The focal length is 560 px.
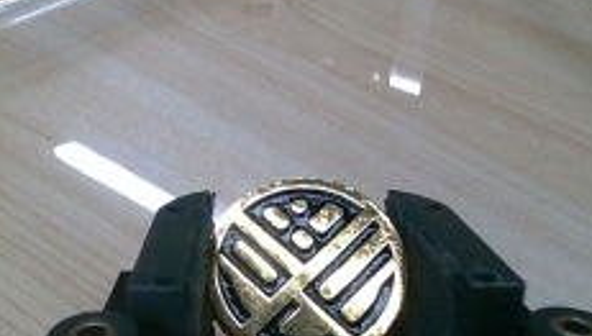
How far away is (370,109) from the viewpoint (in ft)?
0.533

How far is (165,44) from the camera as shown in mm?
173

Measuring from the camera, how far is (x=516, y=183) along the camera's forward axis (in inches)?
5.99

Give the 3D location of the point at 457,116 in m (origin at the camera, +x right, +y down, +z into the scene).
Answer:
(0.045, -0.014, 0.162)

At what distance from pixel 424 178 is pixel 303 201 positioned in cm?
7.4

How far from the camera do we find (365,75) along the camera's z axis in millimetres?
169

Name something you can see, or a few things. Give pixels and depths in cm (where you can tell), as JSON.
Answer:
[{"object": "clear lid", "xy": [503, 55]}, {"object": "round gold knob", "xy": [308, 278], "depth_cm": 7.8}]

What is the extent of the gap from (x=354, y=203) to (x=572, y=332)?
0.106 feet

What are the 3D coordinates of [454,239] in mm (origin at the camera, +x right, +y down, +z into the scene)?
(22, 10, 79)

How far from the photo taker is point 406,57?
0.566 ft

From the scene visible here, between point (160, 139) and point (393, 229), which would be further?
point (160, 139)

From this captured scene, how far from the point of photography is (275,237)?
82mm

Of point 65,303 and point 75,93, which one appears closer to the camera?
point 65,303

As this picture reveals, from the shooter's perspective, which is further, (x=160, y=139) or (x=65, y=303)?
(x=160, y=139)

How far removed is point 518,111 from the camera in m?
0.164

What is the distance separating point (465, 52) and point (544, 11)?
0.105 feet

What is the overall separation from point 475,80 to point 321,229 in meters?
0.105

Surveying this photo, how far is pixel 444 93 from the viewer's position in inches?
6.54
